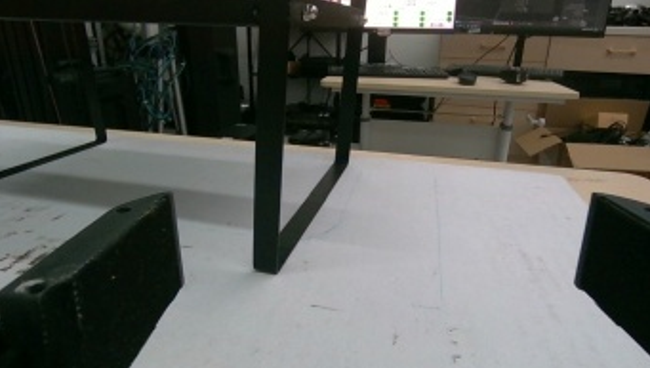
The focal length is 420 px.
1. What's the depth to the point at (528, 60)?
2.07 metres
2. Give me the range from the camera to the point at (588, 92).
2.12 metres
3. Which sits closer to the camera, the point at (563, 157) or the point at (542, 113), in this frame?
the point at (563, 157)
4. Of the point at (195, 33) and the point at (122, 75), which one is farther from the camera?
the point at (195, 33)
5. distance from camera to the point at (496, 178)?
0.39 metres
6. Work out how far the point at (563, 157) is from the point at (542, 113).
0.40 metres
